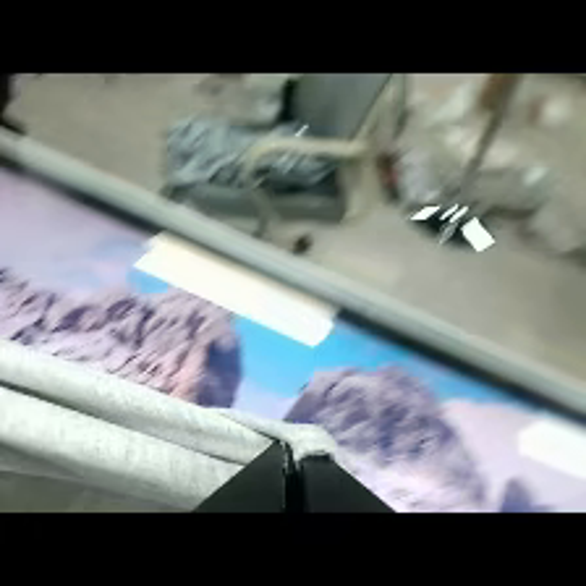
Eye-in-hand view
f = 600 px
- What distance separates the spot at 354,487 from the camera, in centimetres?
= 15.6
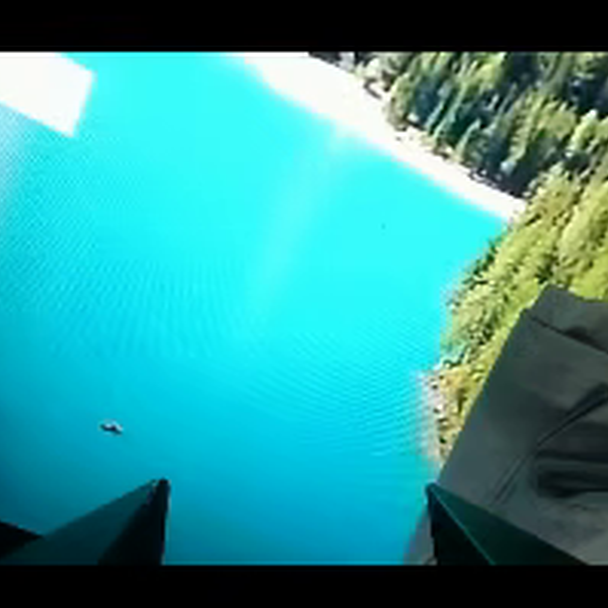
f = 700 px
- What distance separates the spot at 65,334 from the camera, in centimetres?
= 35.4
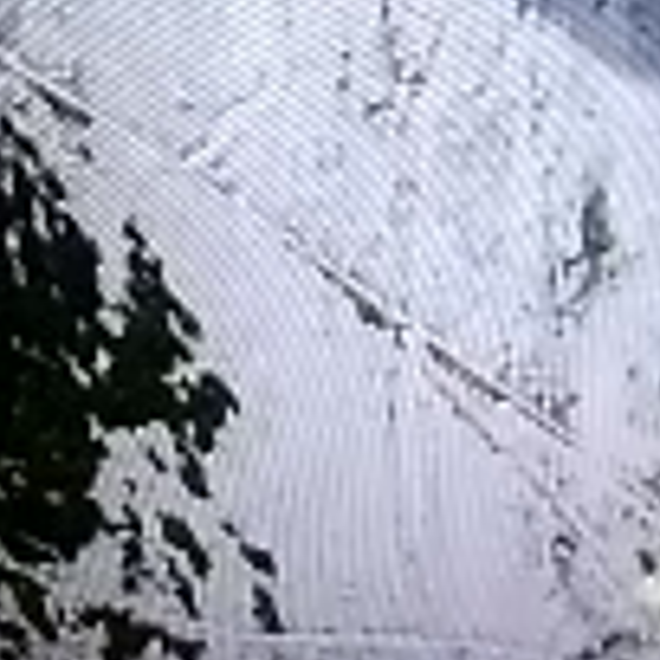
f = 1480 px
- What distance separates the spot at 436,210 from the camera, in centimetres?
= 35.2
